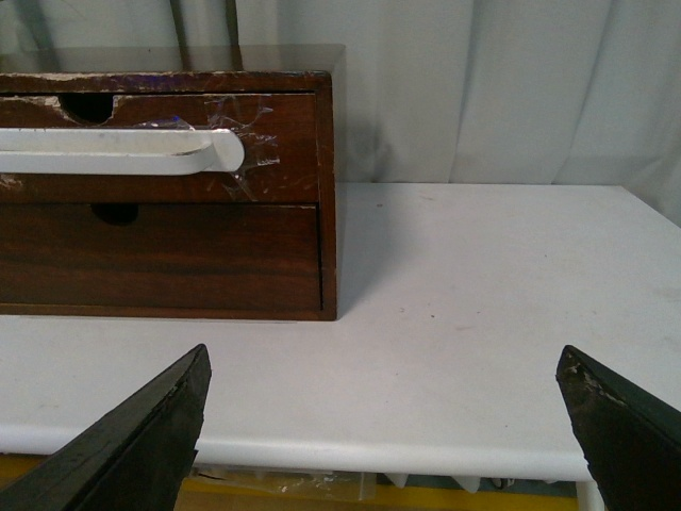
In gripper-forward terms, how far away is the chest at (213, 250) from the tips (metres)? 0.23
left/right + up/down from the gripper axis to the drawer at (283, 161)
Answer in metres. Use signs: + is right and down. (-0.05, 0.02)
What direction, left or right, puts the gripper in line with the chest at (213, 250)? left
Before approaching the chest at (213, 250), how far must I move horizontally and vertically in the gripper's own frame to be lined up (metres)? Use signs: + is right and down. (-0.11, 0.10)
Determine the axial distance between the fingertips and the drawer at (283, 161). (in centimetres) 23
